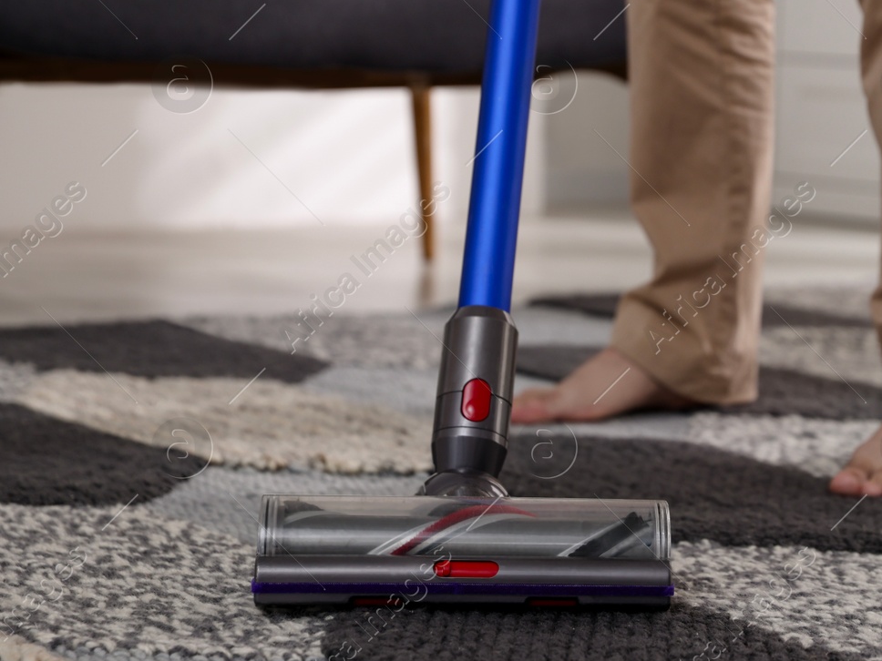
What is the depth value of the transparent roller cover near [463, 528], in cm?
148.2 centimeters

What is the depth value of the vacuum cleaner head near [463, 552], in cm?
147.4 centimeters

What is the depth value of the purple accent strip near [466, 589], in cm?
147.4 centimeters

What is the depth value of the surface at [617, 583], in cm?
148.8 centimeters

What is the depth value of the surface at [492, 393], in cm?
156.3 centimeters

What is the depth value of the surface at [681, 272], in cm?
218.4 centimeters

